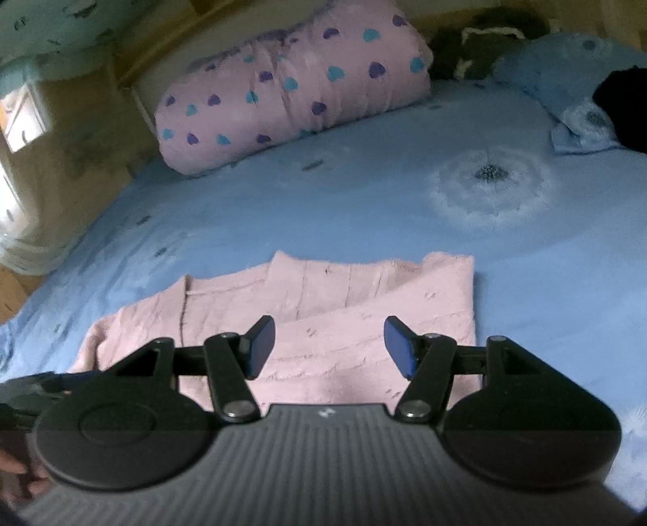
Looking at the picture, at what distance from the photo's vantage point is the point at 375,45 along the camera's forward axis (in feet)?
1.927

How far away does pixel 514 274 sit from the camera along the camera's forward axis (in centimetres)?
20.7

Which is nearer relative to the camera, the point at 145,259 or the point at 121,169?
the point at 145,259

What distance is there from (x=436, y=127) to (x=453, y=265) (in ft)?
1.349

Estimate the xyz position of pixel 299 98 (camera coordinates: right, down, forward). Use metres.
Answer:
(-0.072, -0.385, 0.692)

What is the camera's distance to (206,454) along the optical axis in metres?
0.041

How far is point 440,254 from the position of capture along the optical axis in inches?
9.26

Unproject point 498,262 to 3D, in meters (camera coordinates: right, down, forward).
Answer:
(0.144, 0.010, 0.225)

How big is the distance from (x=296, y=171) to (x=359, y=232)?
320 millimetres

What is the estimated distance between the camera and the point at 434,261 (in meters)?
0.233

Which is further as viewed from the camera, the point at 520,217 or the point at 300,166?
the point at 300,166

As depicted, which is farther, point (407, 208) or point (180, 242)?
point (180, 242)

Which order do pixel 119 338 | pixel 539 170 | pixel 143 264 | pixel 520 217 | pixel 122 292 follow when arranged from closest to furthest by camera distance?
pixel 520 217
pixel 539 170
pixel 119 338
pixel 122 292
pixel 143 264

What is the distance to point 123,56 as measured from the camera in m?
1.080

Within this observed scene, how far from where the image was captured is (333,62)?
62.6cm

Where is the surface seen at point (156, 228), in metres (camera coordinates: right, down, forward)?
(-0.447, -0.057, 0.690)

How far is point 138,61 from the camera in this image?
1096mm

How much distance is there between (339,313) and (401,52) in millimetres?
644

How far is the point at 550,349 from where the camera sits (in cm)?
14.9

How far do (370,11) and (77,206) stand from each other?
4.308ft

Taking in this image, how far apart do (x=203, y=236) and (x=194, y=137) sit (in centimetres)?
45.4

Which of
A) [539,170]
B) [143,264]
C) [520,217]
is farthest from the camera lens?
[143,264]

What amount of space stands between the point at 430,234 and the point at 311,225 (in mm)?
162
